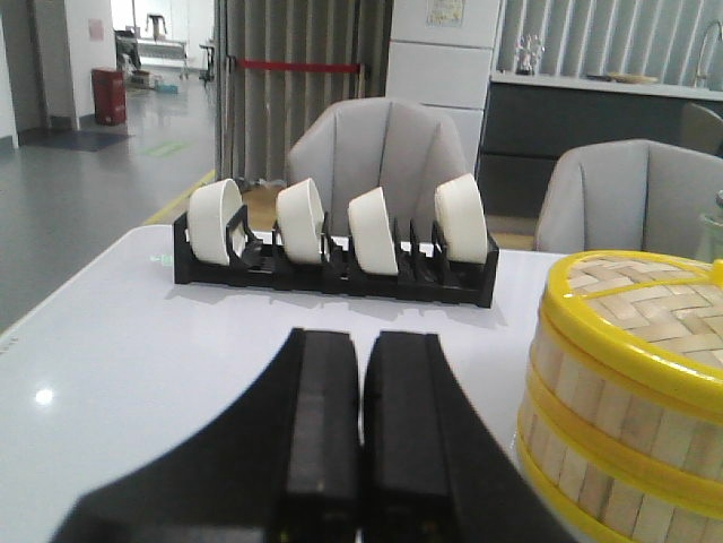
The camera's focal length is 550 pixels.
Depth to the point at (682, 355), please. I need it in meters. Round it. Around 0.33 m.
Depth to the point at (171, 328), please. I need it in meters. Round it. Around 0.60 m.
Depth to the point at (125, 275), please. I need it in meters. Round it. Around 0.71 m.
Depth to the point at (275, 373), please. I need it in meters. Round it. Around 0.10 m.
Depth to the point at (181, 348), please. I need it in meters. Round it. Around 0.56 m.
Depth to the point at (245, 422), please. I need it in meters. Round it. Around 0.08 m.
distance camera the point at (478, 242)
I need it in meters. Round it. Around 0.69 m.
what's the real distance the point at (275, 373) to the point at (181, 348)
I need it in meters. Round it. Around 0.50 m.
